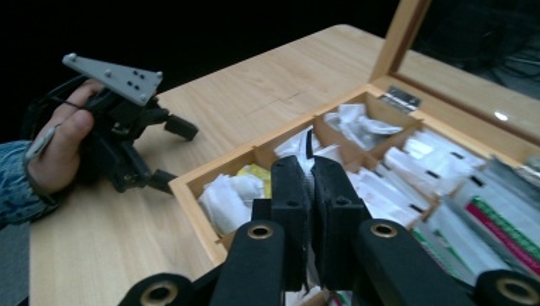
the surface at (437, 127) depth:
268 millimeters
depth at the surface at (408, 184):
224 millimeters
how much farther the surface at (47, 129) is than the surface at (354, 279):
226 millimeters
the surface at (262, 131) range from camera:
413 millimeters
sensor-to-surface at (377, 106) distance:
315 millimeters
